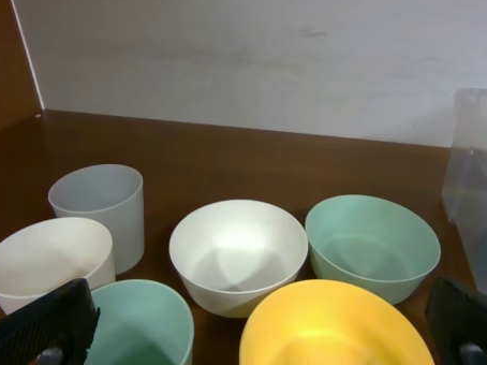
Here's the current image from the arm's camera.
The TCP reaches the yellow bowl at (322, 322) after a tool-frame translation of 4.4 cm right, 14.8 cm down and 11.8 cm forward.
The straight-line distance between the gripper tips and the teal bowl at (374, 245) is 29.8 cm.
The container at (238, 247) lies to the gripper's left.
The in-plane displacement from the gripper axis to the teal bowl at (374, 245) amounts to 11.5 cm right and 15.8 cm down.
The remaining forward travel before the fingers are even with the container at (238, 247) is 21.3 cm.
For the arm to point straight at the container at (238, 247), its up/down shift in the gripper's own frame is 15.1 cm down.
